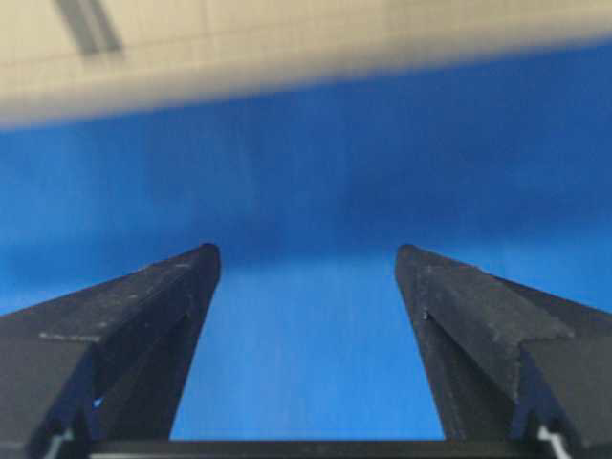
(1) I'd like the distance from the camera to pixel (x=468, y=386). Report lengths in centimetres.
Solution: 11.9
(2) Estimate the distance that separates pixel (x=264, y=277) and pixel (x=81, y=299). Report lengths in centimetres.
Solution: 10.0
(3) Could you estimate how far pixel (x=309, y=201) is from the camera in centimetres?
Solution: 19.9
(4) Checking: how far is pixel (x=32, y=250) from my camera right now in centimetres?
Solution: 20.0
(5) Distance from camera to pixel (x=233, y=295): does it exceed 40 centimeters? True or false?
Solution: false
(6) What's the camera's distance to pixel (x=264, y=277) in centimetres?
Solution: 20.3
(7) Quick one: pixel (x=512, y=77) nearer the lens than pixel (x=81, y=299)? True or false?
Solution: false
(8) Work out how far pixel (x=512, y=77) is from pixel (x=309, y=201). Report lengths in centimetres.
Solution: 7.3
